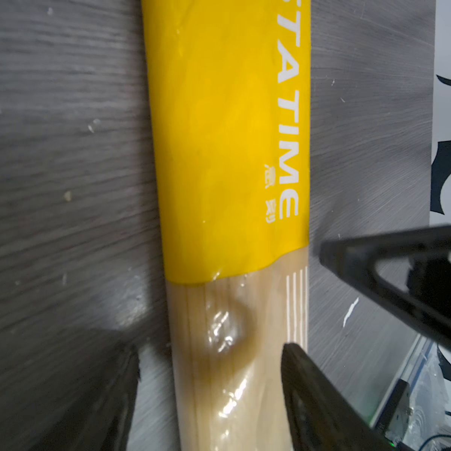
Prompt: Please say distance from gripper finger tip until the long yellow packet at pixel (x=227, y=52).
Response: The fingertips are 0.104 m from the long yellow packet.

